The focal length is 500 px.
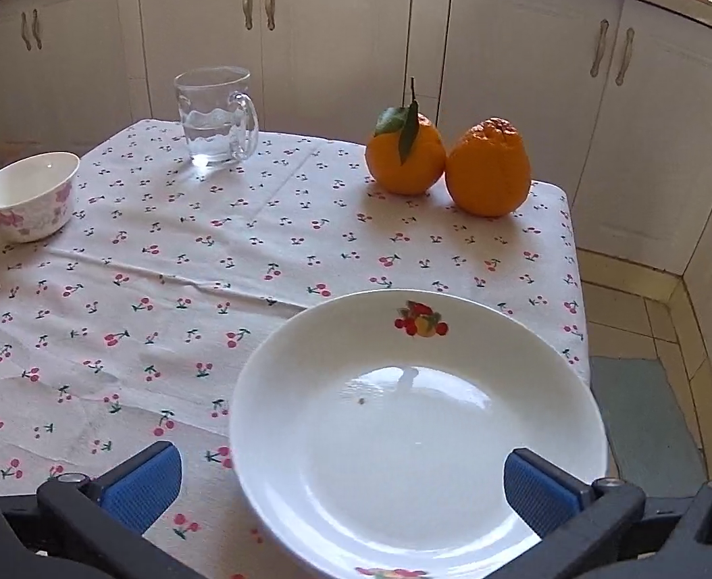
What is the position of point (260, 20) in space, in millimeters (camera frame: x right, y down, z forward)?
(-232, -677, 1118)

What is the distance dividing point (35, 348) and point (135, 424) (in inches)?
4.44

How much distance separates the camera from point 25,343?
305 millimetres

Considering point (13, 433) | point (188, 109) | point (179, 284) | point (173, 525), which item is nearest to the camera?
point (173, 525)

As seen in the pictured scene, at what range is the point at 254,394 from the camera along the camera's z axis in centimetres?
24.0

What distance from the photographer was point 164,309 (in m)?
0.339

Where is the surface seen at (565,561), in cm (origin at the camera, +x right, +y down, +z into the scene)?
(3.0, 3.8, 6.0)

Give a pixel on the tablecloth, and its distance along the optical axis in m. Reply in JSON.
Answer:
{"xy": [146, 303], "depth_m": 0.344}

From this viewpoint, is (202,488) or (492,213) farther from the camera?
(492,213)

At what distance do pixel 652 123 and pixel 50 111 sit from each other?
1.810m

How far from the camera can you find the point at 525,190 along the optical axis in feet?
1.444

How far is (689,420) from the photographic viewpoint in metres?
0.937

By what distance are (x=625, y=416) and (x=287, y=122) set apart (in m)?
1.092

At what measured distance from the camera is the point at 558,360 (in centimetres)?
26.1

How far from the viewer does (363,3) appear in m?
1.037

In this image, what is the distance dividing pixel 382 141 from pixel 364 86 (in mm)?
805

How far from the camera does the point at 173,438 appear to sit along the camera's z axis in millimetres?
258

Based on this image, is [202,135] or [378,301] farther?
[202,135]
